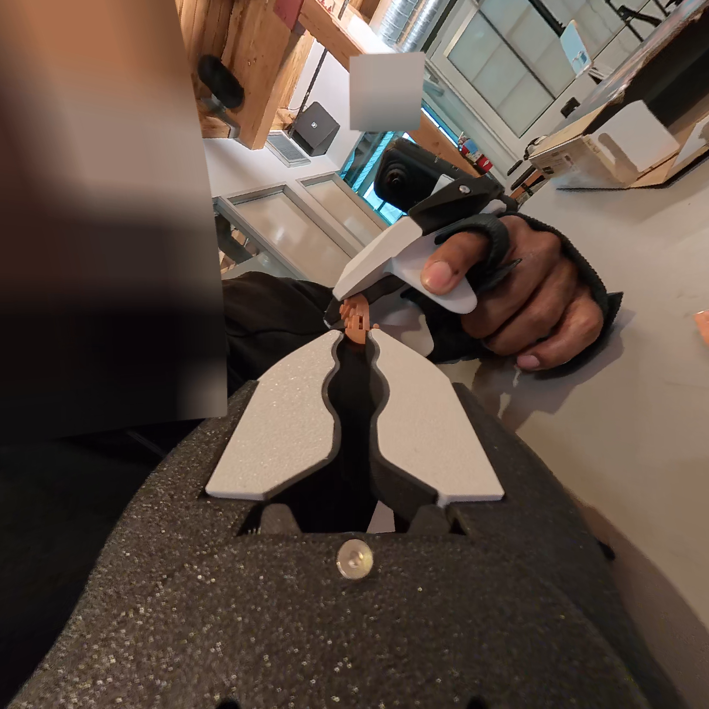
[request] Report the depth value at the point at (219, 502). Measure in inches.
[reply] 2.4 inches
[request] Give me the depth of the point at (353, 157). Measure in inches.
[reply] 178.6 inches
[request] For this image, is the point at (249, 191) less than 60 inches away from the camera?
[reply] no
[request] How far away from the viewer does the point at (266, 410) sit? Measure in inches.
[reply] 3.3 inches
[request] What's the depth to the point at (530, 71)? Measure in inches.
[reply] 187.7 inches
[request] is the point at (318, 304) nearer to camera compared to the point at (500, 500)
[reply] no
